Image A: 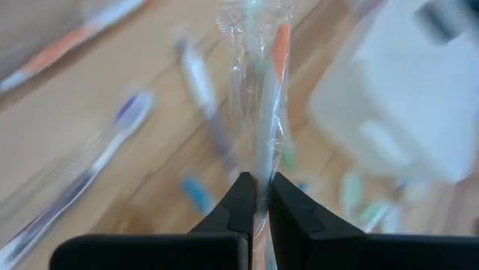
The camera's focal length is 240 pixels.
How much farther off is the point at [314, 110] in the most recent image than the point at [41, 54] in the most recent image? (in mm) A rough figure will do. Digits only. 90
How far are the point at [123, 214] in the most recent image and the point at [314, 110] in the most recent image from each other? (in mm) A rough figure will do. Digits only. 203
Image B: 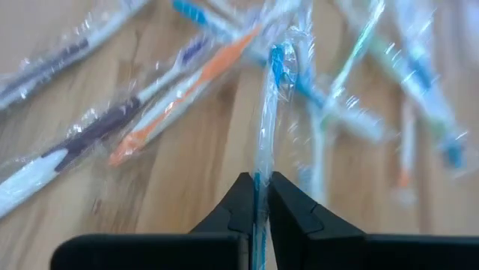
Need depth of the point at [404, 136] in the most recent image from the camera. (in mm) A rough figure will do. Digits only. 219
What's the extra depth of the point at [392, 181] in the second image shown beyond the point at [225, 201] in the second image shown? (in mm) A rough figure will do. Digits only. 130
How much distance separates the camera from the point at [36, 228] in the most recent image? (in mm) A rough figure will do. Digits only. 128
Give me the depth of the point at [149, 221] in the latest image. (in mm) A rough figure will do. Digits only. 145
